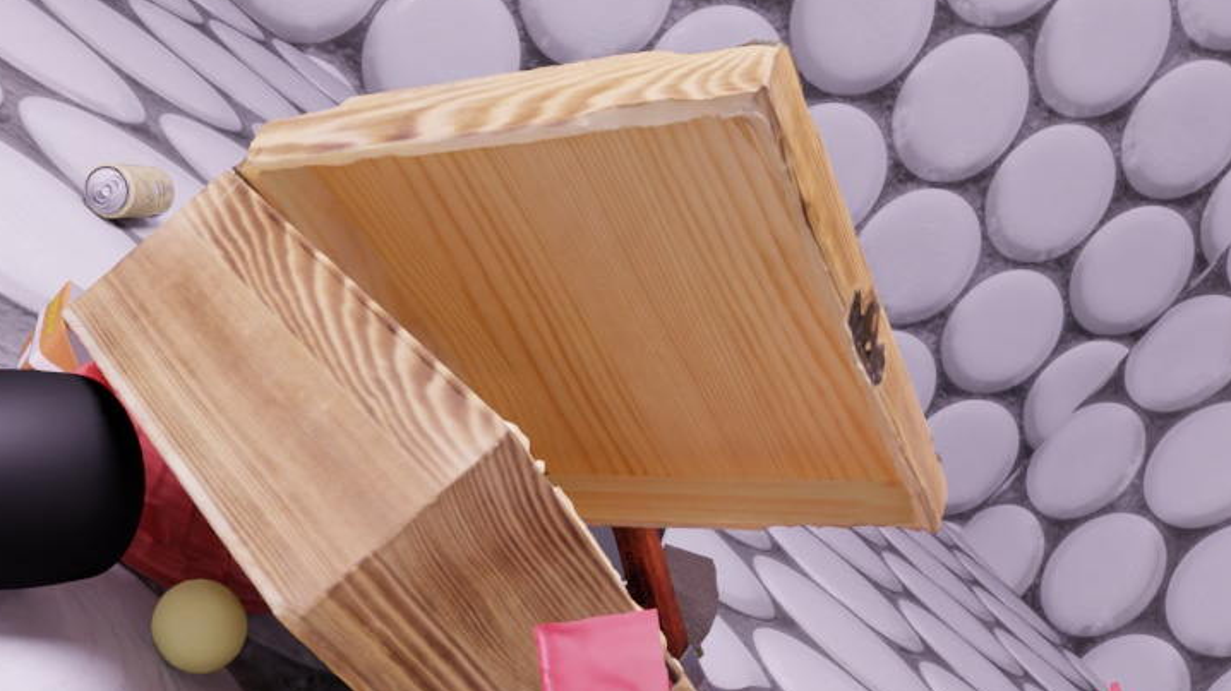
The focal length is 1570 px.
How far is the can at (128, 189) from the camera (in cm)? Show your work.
Opposite edges: (81, 192), (175, 192)
Physical size ~ 6.8 cm
Apparent size = 175 - 81 = 94 px
Depth = focal length * physical size / apparent size = 1570 * 6.8 / 94 = 113.6 cm
